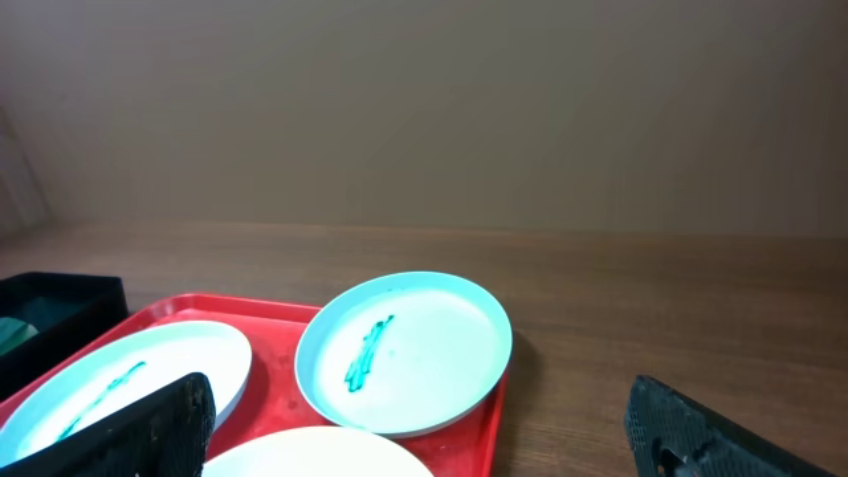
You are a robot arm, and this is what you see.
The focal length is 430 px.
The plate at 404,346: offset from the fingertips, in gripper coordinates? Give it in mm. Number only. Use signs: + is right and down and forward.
-15, 178, 237
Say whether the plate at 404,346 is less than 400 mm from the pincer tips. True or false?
True.
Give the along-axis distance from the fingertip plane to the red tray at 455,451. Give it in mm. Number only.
137
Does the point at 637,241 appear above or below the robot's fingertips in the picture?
Above.
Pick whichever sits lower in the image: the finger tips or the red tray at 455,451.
The red tray at 455,451.
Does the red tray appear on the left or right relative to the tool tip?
right
